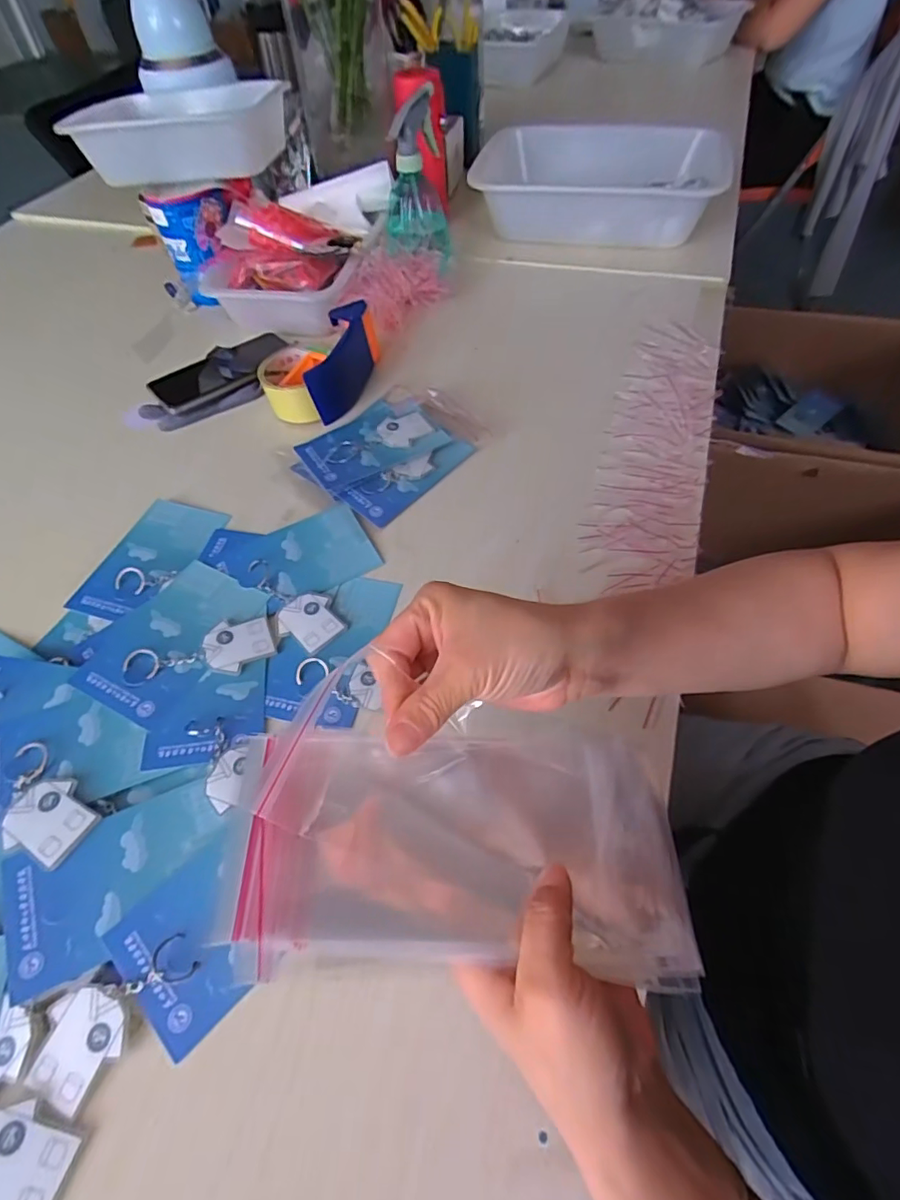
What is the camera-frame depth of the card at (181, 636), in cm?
42.5
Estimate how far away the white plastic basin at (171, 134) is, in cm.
67.6
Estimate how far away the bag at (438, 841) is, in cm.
25.4
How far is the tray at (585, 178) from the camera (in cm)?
79.5
